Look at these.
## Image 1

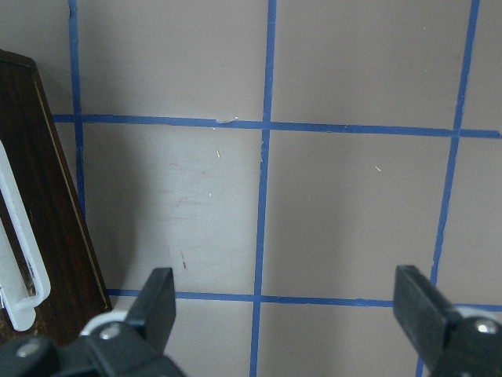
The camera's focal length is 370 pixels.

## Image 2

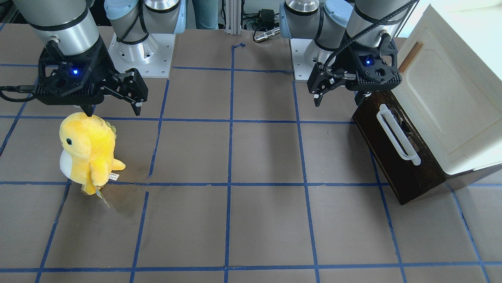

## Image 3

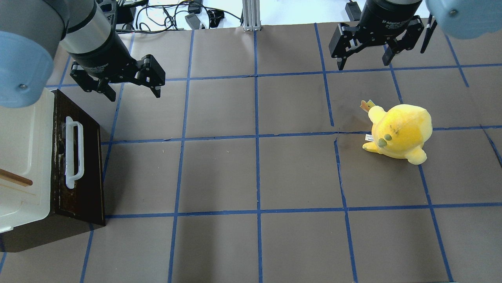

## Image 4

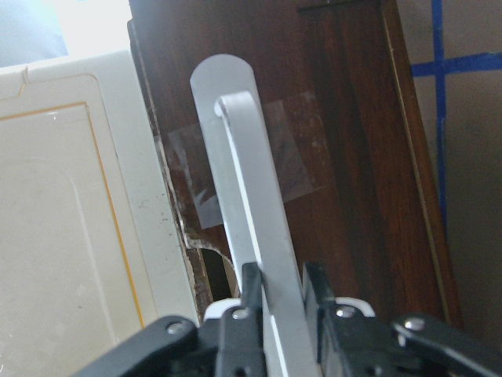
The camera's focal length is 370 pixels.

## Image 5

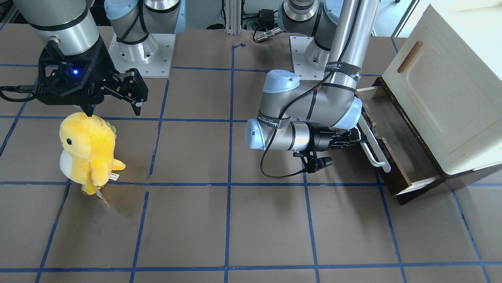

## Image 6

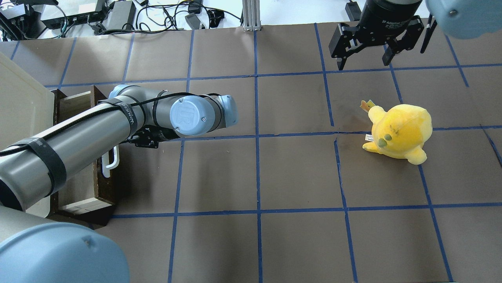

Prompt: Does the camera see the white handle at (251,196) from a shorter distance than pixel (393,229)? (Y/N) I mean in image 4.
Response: Y.

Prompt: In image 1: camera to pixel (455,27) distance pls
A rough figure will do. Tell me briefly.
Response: It's roughly 43 centimeters from the lens.

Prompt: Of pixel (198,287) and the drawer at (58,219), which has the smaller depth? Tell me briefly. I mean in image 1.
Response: Going with the drawer at (58,219).

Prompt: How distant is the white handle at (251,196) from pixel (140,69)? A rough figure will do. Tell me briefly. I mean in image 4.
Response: Approximately 9 centimeters.

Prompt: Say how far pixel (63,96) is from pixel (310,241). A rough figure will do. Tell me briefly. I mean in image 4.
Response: approx 20 centimeters

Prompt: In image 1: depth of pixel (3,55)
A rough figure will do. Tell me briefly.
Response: Depth: 39 centimeters.

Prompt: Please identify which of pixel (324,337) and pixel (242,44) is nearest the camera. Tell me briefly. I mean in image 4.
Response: It's pixel (324,337).

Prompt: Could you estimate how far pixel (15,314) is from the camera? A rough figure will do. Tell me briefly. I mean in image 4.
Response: Around 25 centimeters.

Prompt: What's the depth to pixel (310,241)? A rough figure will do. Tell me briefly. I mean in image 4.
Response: Looks like 28 centimeters.

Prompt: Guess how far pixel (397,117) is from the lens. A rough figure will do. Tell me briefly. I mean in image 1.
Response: 45 centimeters, roughly.

